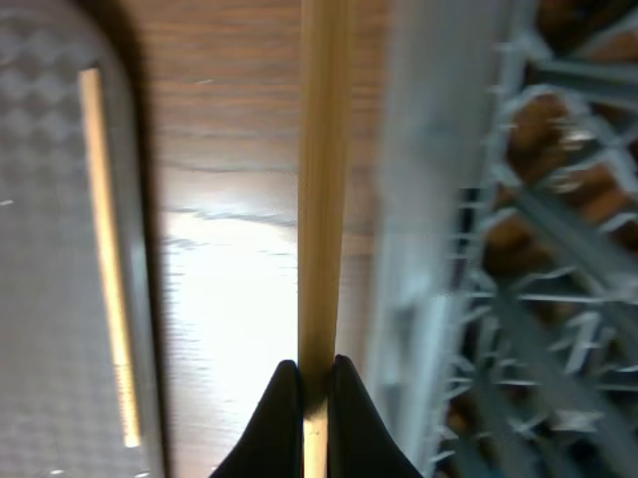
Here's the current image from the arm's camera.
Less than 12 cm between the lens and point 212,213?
No.
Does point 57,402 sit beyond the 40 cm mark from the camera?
No.
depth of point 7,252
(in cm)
23.2
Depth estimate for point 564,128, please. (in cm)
19.4
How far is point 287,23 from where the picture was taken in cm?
18.2
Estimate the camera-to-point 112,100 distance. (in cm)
19.4
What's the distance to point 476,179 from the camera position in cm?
19.4
